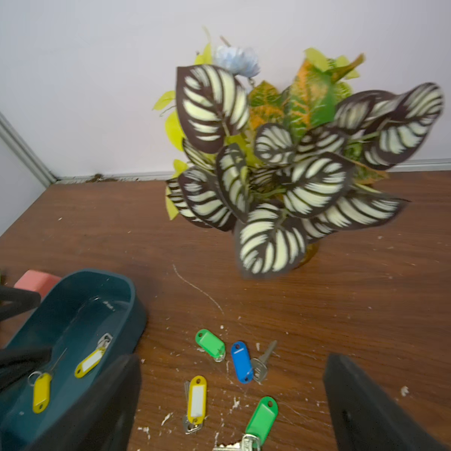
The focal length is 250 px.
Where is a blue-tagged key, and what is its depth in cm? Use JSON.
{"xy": [239, 351], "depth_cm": 33.8}
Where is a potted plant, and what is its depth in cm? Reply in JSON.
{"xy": [289, 154], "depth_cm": 18.1}
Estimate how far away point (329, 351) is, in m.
0.319
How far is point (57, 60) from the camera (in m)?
0.529
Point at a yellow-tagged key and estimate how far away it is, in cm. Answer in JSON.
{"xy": [199, 387], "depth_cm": 32.4}
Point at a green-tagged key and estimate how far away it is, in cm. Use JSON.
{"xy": [209, 342], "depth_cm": 36.0}
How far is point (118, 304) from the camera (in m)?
0.437
